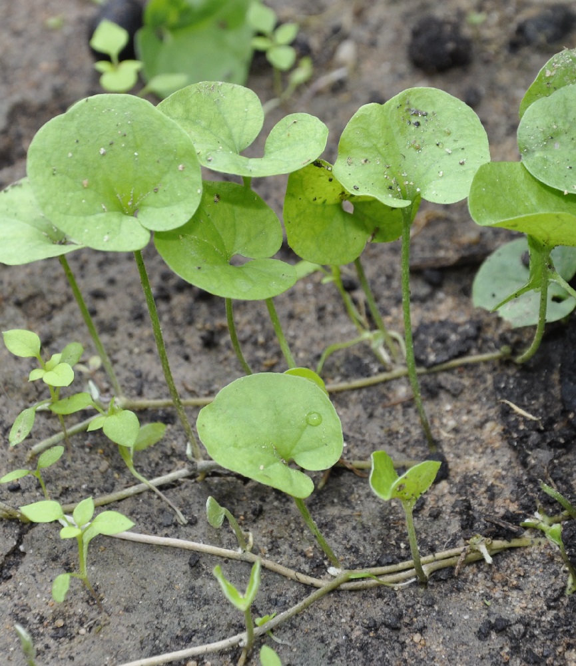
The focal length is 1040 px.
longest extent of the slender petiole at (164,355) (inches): 1.0
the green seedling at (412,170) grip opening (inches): 0.6
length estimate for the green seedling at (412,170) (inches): 1.6
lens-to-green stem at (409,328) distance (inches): 4.8
